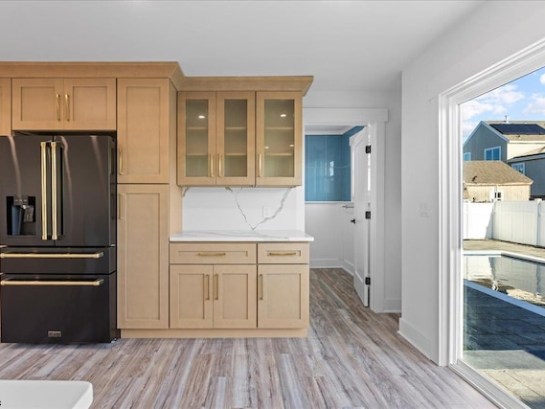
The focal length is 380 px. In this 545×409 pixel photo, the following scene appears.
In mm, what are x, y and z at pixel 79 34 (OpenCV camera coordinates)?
(-1352, -1197, 2630)

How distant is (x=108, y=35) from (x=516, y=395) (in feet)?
11.4

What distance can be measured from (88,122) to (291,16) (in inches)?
75.8

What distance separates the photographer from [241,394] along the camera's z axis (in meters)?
2.36

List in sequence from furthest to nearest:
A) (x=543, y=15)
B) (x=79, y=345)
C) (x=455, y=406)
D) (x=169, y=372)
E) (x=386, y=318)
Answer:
1. (x=386, y=318)
2. (x=79, y=345)
3. (x=169, y=372)
4. (x=455, y=406)
5. (x=543, y=15)

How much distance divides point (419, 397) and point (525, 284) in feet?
3.00

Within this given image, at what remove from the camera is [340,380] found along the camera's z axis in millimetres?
2545

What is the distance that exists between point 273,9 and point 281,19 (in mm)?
147

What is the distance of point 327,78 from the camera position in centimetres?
363

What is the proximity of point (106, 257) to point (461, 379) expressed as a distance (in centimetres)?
278

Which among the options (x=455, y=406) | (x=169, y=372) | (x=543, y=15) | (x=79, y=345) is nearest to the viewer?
(x=543, y=15)

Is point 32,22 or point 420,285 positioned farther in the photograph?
point 420,285

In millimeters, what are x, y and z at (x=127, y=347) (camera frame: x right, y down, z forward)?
(-1194, 1178, 3101)

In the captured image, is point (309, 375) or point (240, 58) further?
point (240, 58)

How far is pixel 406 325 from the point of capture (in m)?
3.34

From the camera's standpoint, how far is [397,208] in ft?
13.7

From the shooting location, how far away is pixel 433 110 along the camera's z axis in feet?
9.43

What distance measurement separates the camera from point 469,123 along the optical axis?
264 cm

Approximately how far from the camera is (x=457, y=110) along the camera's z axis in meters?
2.75

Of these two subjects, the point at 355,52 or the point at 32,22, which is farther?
the point at 355,52

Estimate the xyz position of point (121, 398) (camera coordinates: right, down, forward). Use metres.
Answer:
(-0.92, 1.18, 2.28)

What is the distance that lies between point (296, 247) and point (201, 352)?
1165 millimetres

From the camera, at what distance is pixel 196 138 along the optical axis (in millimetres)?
3616
